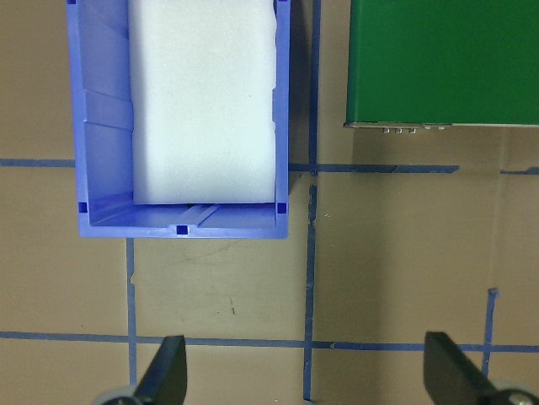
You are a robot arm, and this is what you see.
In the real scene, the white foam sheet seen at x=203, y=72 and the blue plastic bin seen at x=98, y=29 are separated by 116 mm, point to point.
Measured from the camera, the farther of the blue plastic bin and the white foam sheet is the white foam sheet.
